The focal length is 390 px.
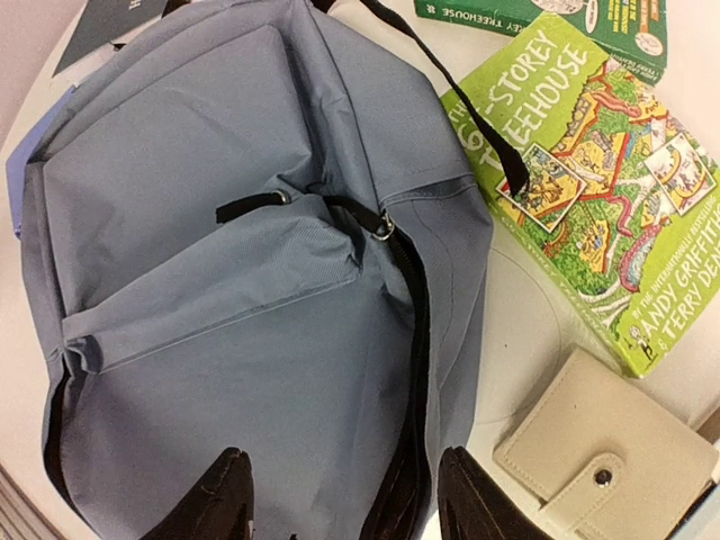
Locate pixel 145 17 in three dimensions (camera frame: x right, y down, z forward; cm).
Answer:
(-22.4, -27.5, 31.7)

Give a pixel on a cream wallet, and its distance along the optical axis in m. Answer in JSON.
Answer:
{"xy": [608, 455], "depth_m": 0.146}

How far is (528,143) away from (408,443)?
0.567 ft

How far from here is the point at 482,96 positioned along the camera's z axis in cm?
20.9

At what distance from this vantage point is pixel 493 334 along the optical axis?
0.673 ft

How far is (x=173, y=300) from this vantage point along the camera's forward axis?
0.212 metres

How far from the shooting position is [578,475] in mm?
150

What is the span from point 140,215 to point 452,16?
0.273 metres

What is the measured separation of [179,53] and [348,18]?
0.470 feet

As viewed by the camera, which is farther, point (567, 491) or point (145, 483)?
point (145, 483)

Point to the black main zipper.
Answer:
[416, 371]

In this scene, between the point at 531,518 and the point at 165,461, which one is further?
the point at 165,461

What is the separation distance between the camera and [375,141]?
20.0cm

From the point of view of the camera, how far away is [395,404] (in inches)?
7.14

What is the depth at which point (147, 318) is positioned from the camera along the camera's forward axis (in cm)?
22.1

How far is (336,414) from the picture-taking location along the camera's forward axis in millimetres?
192

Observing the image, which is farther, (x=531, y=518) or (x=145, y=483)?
(x=145, y=483)

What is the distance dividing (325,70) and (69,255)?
233mm

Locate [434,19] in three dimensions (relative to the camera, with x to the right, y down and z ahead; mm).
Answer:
(66, -199, 259)
